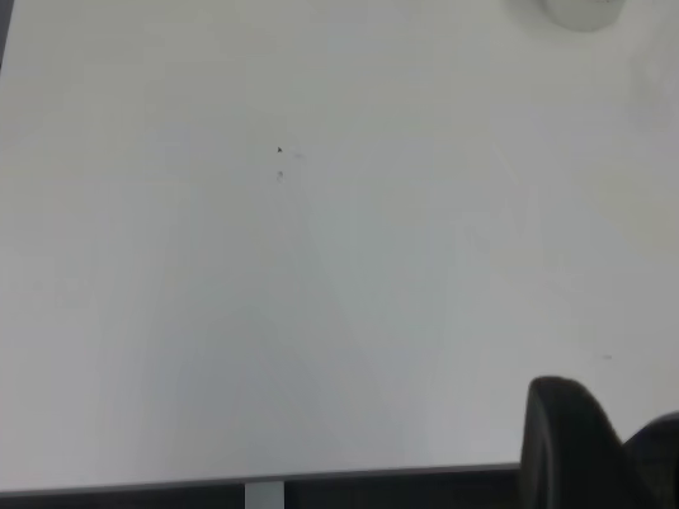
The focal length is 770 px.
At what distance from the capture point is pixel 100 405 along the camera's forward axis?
0.464m

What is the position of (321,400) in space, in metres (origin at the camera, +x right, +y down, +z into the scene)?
(-0.011, 0.087, 0.463)

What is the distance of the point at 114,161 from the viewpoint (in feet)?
1.786

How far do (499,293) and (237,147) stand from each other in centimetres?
20.7

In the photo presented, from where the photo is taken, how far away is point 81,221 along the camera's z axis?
52.3cm

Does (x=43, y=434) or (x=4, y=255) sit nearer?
(x=43, y=434)

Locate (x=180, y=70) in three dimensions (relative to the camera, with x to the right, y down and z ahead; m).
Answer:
(-0.118, -0.137, 0.581)

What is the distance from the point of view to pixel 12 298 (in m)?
0.498

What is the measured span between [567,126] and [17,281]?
1.271 feet

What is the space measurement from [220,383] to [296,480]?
0.073 m

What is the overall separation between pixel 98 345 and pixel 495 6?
0.386 metres

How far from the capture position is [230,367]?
18.66 inches

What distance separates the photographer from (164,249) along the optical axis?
512mm

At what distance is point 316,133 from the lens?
55.3 centimetres

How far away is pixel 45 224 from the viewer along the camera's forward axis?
1.715ft

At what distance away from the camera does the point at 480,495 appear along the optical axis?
3.885 feet

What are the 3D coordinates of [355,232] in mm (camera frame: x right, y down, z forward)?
(11, -14, 515)

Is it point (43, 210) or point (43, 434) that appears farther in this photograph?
point (43, 210)

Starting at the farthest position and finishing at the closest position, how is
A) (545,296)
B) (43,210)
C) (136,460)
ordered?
(43,210)
(545,296)
(136,460)

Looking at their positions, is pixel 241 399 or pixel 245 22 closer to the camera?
pixel 241 399

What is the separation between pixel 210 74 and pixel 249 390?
0.247 meters

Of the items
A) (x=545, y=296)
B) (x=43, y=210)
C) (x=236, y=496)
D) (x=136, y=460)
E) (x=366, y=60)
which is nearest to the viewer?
(x=136, y=460)

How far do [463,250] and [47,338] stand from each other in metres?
0.269
